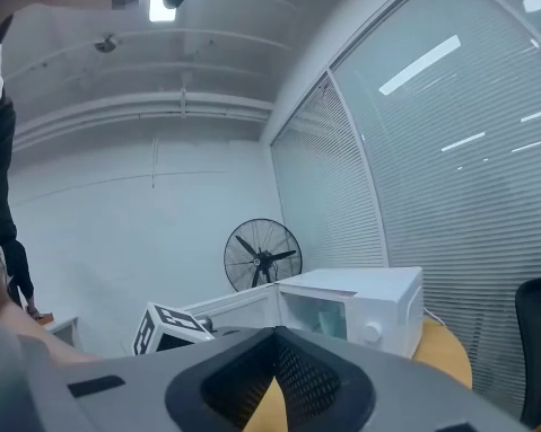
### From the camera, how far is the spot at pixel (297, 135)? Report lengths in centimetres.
152.2 centimetres

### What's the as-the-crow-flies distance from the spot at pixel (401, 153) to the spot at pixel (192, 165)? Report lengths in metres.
1.907 metres

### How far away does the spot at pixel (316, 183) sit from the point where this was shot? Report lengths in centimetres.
133.7 centimetres

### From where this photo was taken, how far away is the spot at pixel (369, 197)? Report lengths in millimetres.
915 millimetres

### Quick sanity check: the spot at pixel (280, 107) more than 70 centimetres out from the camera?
Yep

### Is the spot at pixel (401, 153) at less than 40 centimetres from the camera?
Nope

